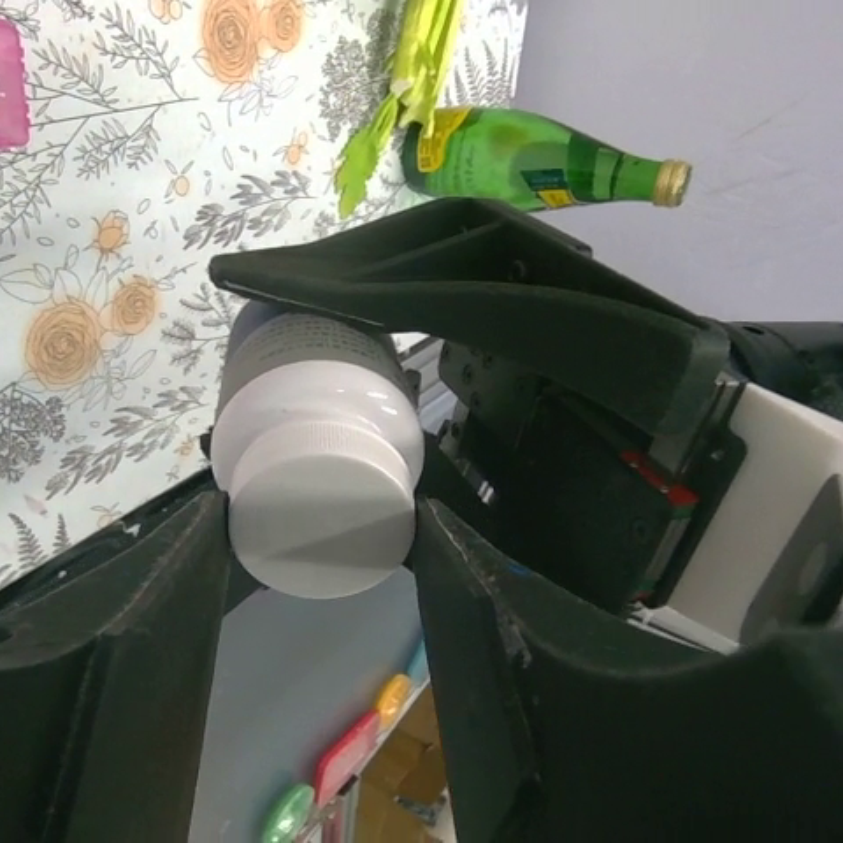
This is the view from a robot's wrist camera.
How far off is the green bottle from the hand's fingertips, in centimeters? No need to be exact. Digits only. Answer: 38
Estimate the camera's range to the white cap. Report lengths in centimeters. No need to be exact. Digits only. Answer: 14
